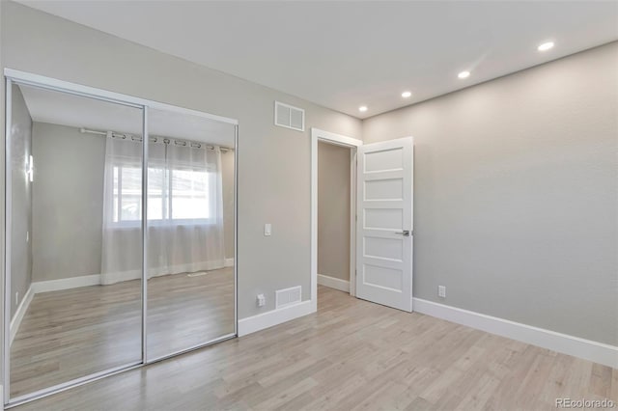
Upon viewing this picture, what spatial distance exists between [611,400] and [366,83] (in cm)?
335

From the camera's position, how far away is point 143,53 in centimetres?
246

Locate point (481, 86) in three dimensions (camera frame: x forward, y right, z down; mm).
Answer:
(3201, 1950, -1349)

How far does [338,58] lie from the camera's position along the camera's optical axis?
8.73 ft

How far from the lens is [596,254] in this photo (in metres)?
2.49

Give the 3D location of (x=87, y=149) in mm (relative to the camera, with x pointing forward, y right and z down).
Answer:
(2436, -1908, -486)

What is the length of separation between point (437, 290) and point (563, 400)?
5.24 ft

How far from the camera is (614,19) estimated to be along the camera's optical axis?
2135mm

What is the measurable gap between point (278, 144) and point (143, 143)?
4.69 feet

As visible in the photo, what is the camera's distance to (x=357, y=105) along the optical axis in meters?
3.86

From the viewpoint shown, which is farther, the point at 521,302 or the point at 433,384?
the point at 521,302

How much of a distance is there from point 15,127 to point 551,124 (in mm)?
4475

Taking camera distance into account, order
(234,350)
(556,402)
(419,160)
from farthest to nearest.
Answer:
(419,160) → (234,350) → (556,402)

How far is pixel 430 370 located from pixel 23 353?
3206mm

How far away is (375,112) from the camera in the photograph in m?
4.14

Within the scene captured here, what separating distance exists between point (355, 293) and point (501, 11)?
3660 mm

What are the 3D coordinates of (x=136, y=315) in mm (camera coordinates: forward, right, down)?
(2508, -1528, 971)

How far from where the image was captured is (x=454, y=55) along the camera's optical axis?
2607 mm

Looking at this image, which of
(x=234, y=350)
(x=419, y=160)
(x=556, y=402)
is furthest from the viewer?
(x=419, y=160)

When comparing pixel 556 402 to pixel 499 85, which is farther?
pixel 499 85

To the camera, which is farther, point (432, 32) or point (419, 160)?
point (419, 160)

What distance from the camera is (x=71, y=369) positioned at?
2.24 m

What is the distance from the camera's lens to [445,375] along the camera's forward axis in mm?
2291
